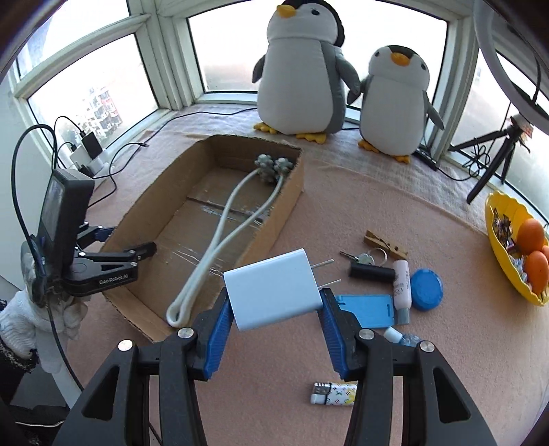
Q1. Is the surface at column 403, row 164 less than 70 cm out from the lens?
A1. Yes.

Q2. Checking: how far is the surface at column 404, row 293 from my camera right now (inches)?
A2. Roughly 7.4 in.

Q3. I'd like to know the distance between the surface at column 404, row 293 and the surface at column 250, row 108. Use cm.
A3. About 52.1 cm.

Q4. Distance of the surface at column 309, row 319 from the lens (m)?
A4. It's 0.202 m away.

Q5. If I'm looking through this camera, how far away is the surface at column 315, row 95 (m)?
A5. The surface at column 315, row 95 sits about 0.299 m away.

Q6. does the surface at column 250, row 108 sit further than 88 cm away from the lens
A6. No.

